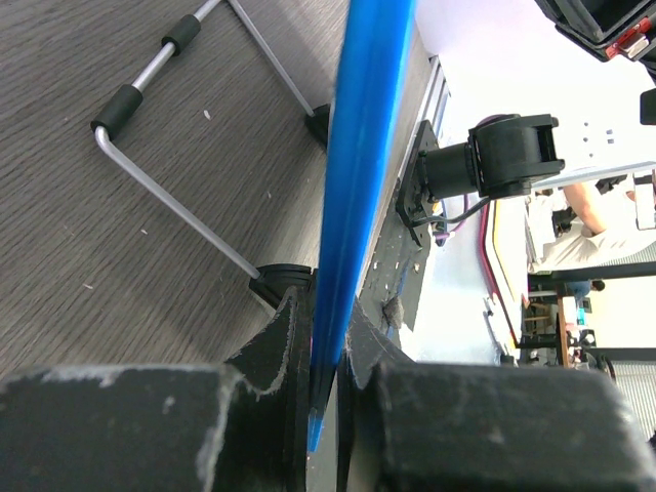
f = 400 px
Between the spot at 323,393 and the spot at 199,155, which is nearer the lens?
The spot at 323,393

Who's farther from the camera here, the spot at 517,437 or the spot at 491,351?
The spot at 491,351

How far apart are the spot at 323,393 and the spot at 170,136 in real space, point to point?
About 16 cm

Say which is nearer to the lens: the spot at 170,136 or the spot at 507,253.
The spot at 170,136

